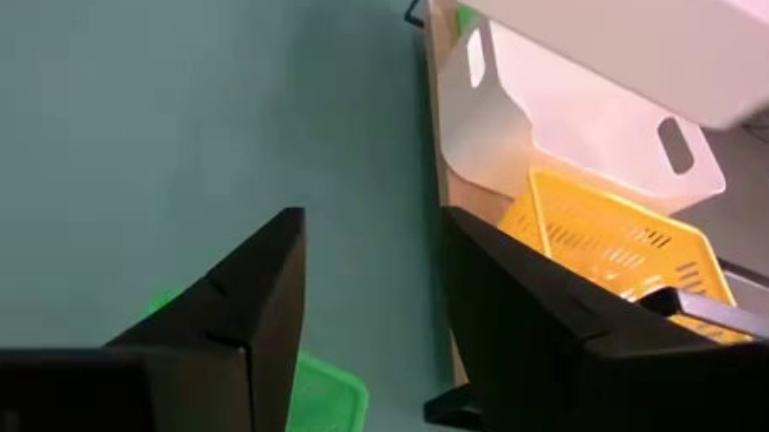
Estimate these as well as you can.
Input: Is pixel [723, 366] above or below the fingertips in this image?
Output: below
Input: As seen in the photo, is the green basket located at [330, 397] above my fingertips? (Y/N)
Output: N
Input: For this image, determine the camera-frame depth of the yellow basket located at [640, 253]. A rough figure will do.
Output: 399 mm
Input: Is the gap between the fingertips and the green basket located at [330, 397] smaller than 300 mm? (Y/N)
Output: Y
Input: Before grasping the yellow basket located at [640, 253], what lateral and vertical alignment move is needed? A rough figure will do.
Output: 215 mm to the right and 162 mm down
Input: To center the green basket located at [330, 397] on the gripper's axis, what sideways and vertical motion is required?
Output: 12 mm to the left and 155 mm down
